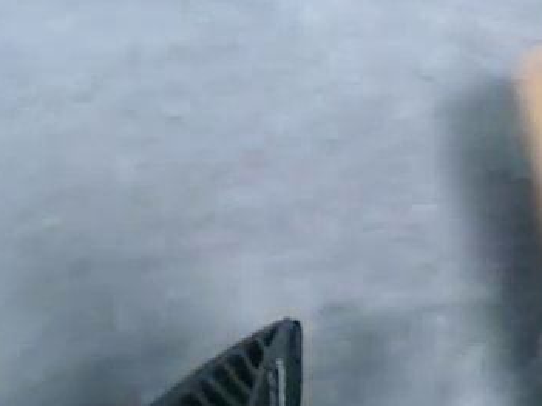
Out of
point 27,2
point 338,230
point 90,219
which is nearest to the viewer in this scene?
point 338,230

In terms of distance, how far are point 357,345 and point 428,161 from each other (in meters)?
0.069

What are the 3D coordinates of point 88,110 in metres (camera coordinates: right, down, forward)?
(-0.069, -0.035, 0.276)

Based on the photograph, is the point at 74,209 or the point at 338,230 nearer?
the point at 338,230

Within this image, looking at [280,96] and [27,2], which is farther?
[27,2]

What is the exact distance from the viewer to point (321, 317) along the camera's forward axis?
0.208 meters

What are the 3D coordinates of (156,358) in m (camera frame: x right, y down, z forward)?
(-0.034, 0.046, 0.213)

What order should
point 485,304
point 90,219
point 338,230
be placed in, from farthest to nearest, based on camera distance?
1. point 90,219
2. point 338,230
3. point 485,304

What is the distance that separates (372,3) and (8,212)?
0.157 m

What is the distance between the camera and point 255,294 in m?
0.217

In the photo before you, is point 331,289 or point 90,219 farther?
point 90,219

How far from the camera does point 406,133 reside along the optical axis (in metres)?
0.239

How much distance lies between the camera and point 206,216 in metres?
0.237

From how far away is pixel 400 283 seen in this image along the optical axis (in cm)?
20.8

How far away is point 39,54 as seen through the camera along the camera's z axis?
300 millimetres

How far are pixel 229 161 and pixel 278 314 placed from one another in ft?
0.207

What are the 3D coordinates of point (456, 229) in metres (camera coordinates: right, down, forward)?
(0.058, 0.008, 0.214)

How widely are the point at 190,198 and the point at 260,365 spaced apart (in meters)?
0.134

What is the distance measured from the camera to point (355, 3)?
0.914 feet

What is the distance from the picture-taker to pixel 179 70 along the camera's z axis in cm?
27.9

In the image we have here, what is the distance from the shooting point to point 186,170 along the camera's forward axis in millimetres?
250

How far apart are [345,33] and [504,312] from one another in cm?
13.0

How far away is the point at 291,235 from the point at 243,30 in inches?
3.94
